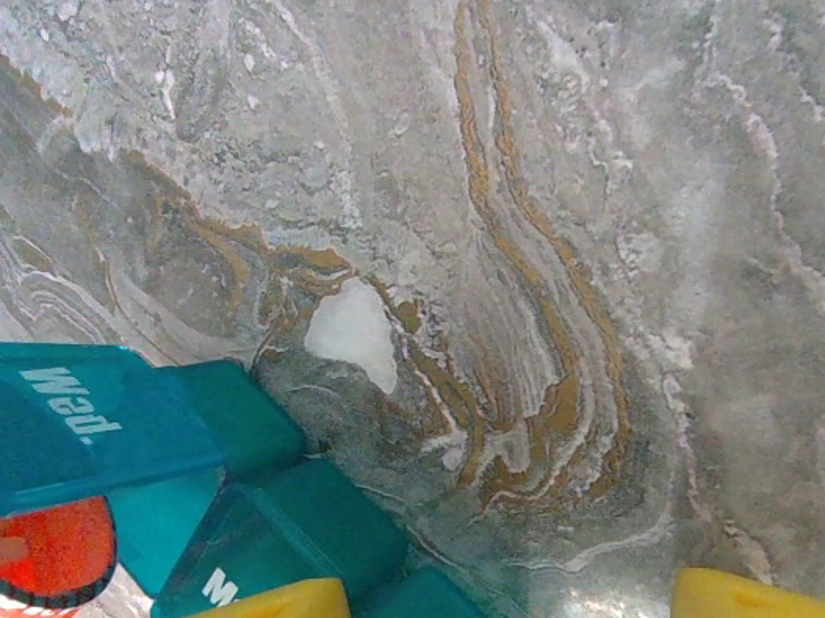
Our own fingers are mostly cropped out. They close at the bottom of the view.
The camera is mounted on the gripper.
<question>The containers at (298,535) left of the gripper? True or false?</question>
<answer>true</answer>
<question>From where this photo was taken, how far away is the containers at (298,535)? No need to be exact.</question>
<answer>I'd say 10 cm.</answer>
